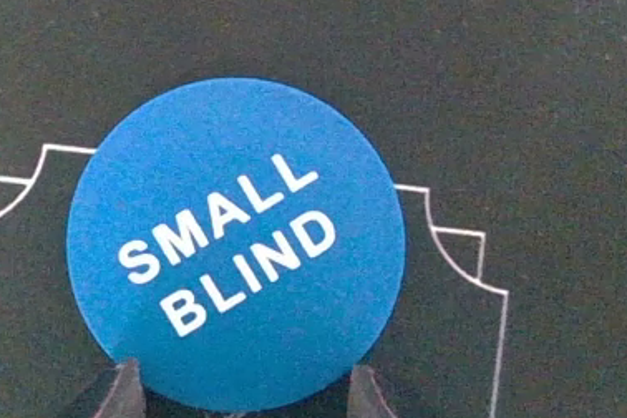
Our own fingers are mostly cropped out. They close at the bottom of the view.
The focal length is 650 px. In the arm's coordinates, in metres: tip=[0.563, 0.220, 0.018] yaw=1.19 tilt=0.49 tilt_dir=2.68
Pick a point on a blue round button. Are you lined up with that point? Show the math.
Blue round button: at (239, 244)
Spot straight below the gripper: (246, 398)
Offset right in the picture ≈ -0.001 m
Offset up in the picture ≈ 0.023 m
Picture right, in the arm's axes = (cos(yaw), sin(yaw)) = (cos(1.19), sin(1.19)) = (0.372, 0.928)
Picture up, in the arm's axes = (-sin(yaw), cos(yaw)) = (-0.928, 0.372)
Move = offset right × picture right + offset up × picture up = -0.001 × (0.372, 0.928) + 0.023 × (-0.928, 0.372) = (-0.022, 0.008) m
Goal = tip + move = (0.563, 0.220) + (-0.022, 0.008) = (0.541, 0.228) m
Length of the move = √((-0.022)² + 0.008²) = 0.023 m
Lined up (within 0.02 m)? 0.023 ≥ 0.02, so no
